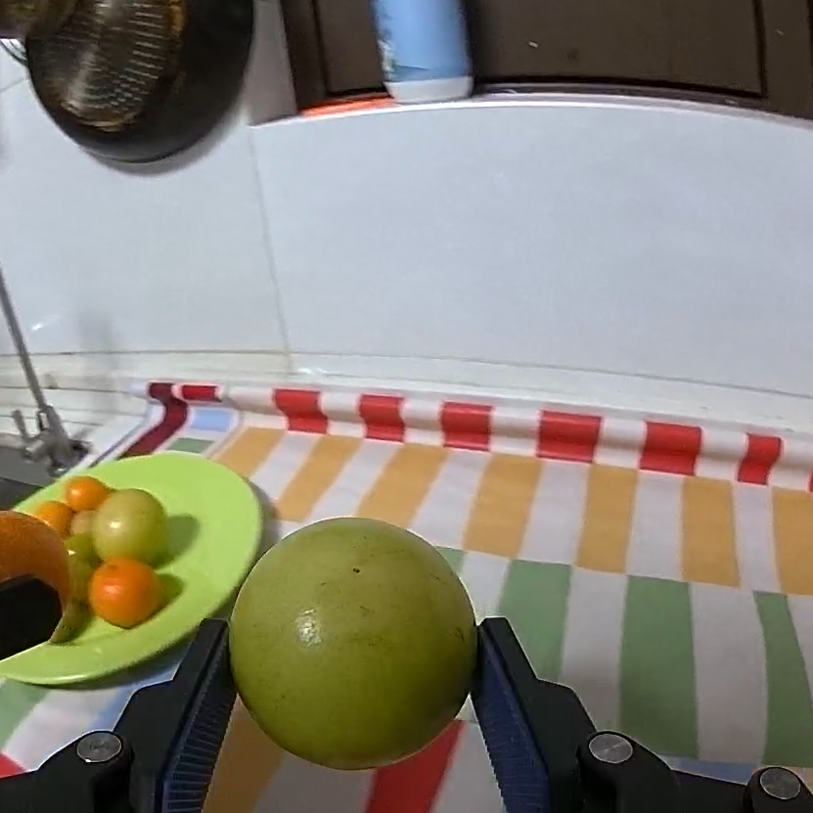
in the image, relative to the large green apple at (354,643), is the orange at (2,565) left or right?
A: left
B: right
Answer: A
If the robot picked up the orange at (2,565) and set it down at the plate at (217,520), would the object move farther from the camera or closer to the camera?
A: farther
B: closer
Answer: A
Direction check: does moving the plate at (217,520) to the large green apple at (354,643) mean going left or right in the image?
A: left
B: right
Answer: B
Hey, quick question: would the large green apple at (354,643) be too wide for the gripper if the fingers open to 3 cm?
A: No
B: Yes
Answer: B
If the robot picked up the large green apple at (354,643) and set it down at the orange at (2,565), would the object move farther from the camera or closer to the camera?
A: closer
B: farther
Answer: B
